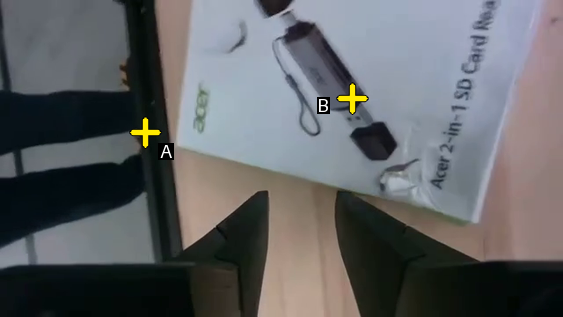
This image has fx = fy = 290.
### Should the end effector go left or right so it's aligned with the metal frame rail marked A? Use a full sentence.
With the gripper as reference, the metal frame rail marked A sits to the left.

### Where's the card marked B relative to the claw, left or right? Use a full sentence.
In the photo, the card marked B is found to the right of the gripper.

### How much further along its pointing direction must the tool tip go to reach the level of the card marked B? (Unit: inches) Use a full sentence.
The forward offset of the card marked B from the gripper's fingertips along the gripper's pointing direction is 0.6 in.

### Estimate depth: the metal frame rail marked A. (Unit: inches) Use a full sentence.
The metal frame rail marked A is at a depth of 5.8 in.

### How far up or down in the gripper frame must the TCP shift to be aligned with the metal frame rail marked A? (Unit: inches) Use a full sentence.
In the eye-in-hand camera, the up/down gap between the gripper's aim and the metal frame rail marked A is 0.6 in up.

